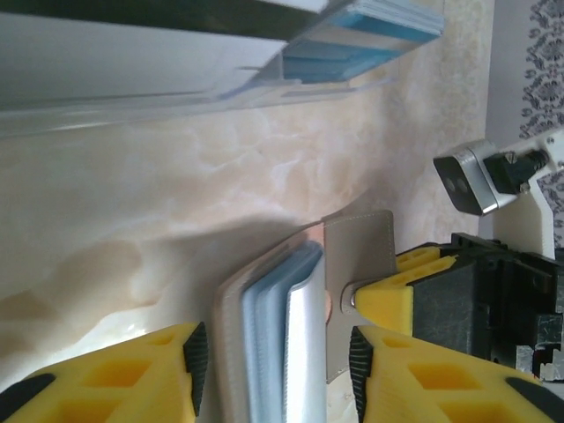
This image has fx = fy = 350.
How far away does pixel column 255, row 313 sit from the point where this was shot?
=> 120 millimetres
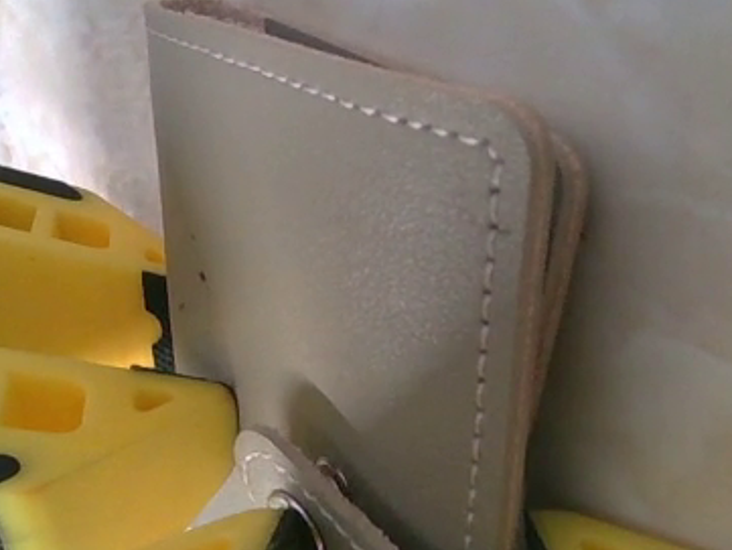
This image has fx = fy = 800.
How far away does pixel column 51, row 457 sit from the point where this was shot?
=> 98 millimetres
